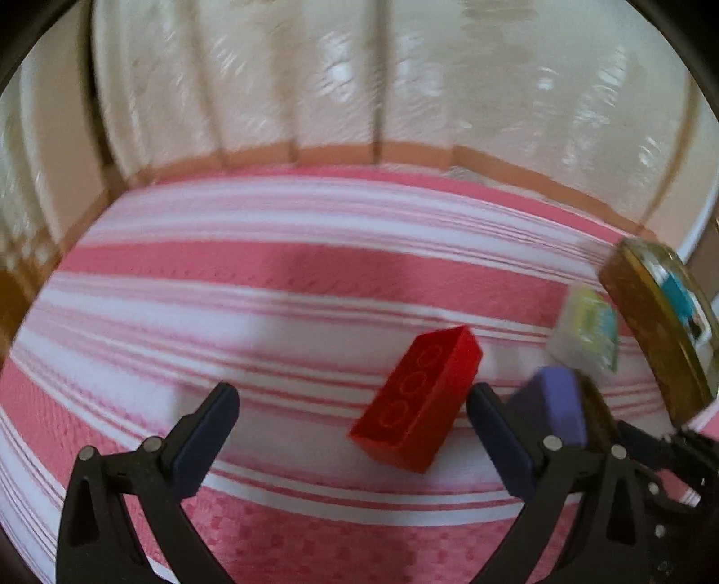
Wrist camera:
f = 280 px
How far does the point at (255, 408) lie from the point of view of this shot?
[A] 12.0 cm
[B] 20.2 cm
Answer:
[A] 12.0 cm
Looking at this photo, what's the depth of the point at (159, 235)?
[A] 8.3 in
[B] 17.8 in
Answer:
[A] 8.3 in
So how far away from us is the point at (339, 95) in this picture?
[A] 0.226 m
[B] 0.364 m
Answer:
[A] 0.226 m
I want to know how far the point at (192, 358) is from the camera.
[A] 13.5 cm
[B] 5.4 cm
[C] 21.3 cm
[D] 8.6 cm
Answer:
[A] 13.5 cm
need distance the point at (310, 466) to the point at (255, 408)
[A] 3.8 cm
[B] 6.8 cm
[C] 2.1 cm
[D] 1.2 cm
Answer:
[A] 3.8 cm
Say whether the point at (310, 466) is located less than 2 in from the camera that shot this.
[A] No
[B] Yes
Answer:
[A] No
